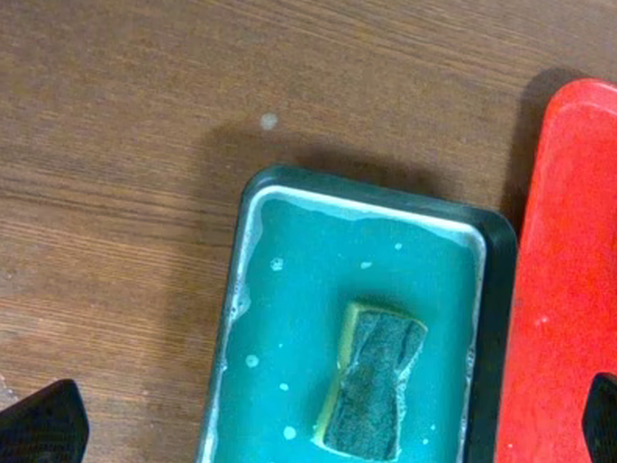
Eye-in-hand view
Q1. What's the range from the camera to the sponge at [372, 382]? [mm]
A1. It's about 329 millimetres away.

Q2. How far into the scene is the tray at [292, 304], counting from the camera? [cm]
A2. Maybe 34.0 centimetres.

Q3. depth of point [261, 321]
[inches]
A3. Its depth is about 13.2 inches.

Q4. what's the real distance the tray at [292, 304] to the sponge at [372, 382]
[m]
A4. Around 0.073 metres.

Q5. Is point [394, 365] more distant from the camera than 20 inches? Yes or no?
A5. no

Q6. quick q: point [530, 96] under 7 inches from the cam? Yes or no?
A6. no

